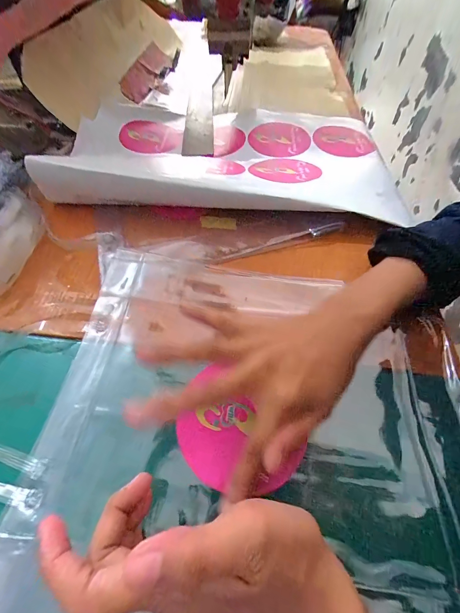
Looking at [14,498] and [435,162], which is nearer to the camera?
[14,498]

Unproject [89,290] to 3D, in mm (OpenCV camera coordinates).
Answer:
(-137, -15, 272)

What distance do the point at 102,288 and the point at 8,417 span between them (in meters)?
0.12

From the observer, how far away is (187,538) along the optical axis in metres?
0.11

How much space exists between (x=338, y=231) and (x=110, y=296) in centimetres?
25.3

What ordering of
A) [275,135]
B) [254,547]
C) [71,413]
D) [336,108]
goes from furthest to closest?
[336,108] > [275,135] > [71,413] > [254,547]

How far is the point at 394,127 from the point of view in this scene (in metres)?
1.19

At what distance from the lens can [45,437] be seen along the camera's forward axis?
20.1 centimetres

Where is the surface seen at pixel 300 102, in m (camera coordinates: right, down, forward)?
(0.155, -0.451, 0.617)

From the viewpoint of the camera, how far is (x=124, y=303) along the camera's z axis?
0.26 metres

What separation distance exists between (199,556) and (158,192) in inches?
12.54

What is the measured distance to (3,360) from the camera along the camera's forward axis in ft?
0.77

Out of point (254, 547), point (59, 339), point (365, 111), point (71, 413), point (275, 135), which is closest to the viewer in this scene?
point (254, 547)

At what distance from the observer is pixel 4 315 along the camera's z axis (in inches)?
10.14

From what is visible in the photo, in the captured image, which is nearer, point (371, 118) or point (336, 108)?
point (336, 108)

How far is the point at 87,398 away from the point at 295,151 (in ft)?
1.40

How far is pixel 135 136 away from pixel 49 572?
49.9 cm

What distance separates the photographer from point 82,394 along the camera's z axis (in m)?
0.22

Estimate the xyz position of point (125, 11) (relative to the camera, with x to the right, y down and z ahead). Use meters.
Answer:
(-0.226, -0.640, 0.605)

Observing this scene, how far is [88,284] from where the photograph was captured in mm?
276

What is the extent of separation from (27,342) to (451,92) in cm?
120.4

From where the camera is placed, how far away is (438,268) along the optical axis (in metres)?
0.27

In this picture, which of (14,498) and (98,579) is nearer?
(98,579)
